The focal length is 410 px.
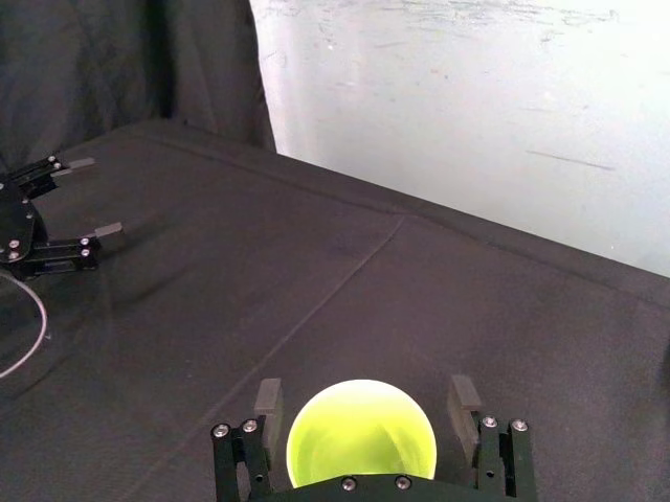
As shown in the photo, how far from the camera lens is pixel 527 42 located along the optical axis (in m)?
0.555

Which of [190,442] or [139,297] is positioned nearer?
[190,442]

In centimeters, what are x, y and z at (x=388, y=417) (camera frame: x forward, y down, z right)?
(19.0, 7.4, 2.3)

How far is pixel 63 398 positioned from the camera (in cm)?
31.8

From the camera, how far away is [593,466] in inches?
9.67

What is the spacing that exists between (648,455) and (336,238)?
0.304m

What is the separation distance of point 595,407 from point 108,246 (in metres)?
0.363

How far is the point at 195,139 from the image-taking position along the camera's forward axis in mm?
677

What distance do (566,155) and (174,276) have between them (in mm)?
561

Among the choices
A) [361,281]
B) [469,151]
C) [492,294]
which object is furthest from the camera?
[469,151]

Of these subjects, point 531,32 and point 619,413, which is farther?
point 531,32

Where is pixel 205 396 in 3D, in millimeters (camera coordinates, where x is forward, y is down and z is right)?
(308, 105, -100)

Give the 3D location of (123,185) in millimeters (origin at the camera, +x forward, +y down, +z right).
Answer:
(578, -102, -305)

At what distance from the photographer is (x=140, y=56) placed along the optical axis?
0.719m

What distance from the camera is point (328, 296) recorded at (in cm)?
37.6

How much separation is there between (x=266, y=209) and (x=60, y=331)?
0.794ft

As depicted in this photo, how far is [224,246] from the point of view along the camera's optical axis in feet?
1.470

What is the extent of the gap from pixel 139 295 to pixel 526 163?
0.580 m

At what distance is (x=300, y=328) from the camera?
13.77 inches

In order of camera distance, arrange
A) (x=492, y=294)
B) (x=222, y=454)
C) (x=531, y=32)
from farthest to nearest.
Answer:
(x=531, y=32) > (x=492, y=294) > (x=222, y=454)

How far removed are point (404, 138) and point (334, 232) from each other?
0.406m

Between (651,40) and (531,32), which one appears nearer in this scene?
(651,40)

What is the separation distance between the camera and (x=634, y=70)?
0.497 m
